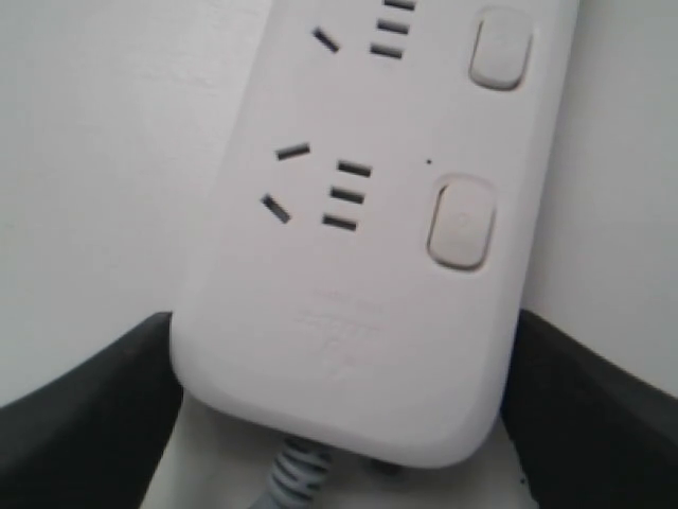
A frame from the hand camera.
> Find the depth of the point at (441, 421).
0.10 meters
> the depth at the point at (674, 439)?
0.07 meters
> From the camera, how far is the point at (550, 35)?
0.12 meters
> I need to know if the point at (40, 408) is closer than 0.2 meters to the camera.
yes
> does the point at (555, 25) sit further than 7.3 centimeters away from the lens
yes
